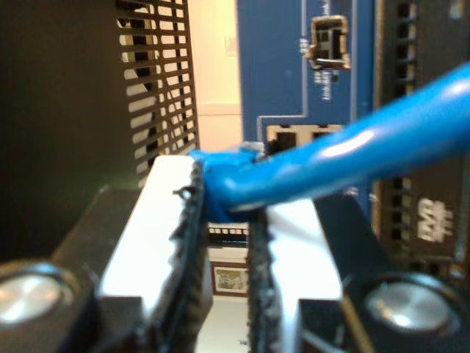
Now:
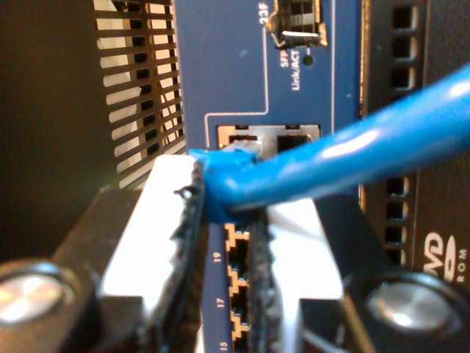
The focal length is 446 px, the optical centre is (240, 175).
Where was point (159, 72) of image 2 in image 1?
[169, 84]
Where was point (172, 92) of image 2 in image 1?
[179, 102]
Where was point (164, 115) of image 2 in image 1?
[174, 122]
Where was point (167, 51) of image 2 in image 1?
[174, 64]
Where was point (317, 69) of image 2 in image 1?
[342, 85]
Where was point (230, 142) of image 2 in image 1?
[276, 137]
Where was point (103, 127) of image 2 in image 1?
[125, 132]
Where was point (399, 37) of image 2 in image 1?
[399, 65]
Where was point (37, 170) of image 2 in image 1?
[74, 168]
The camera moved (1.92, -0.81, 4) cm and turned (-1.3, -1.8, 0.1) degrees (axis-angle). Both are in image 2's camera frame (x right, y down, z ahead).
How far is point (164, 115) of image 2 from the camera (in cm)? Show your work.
Same point in image 1: (174, 122)
Lens distortion: small
With the camera's turn undone = (174, 122) rotated by (1.3, 1.8, -0.1) degrees = (188, 112)
Disparity in x = 188 - 164 = 24 px
Pixels from centre = 188 - 240 = -52 px
Depth = (focal length * move right - pixels from centre * move ahead) / disparity = (446 * 1.92 - (-52) * 4) / 24 = (856.32 - (-208)) / 24 = 1064.32 / 24 = 44.3 cm
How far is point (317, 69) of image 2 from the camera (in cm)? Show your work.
Same point in image 1: (342, 85)
Lens distortion: small
With the camera's turn undone = (342, 85) rotated by (1.3, 1.8, -0.1) degrees = (357, 73)
Disparity in x = 357 - 317 = 40 px
Pixels from centre = 357 - 240 = 117 px
Depth = (focal length * move right - pixels from centre * move ahead) / disparity = (446 * 1.92 - 117 * 4) / 40 = (856.32 - 468) / 40 = 388.32 / 40 = 9.7 cm
